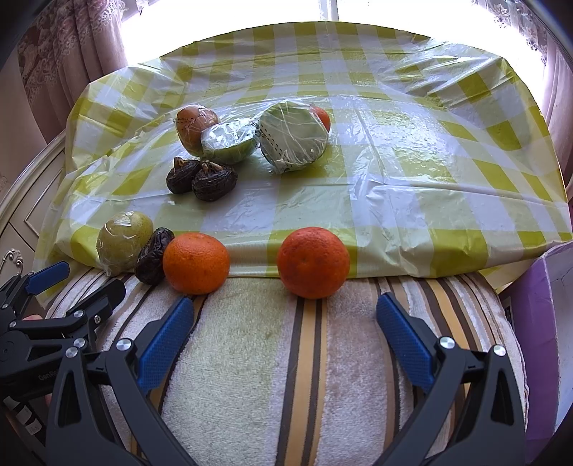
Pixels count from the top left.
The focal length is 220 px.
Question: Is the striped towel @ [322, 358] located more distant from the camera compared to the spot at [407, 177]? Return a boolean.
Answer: false

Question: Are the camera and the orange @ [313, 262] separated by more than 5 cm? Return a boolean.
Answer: true

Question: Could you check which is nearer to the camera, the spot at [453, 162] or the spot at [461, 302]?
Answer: spot at [461, 302]

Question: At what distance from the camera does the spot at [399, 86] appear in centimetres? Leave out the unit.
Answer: 33.9

